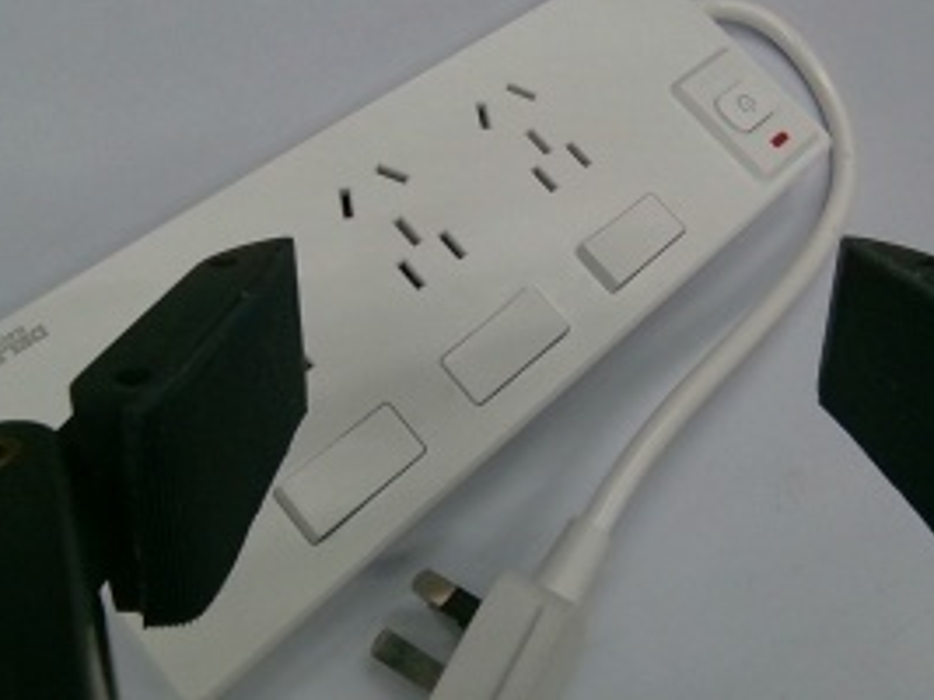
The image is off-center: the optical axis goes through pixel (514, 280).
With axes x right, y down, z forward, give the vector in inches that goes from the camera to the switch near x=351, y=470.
[-1.3, 1.5, 6.1]
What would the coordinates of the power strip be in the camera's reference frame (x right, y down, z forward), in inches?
[0.0, -0.8, 7.4]
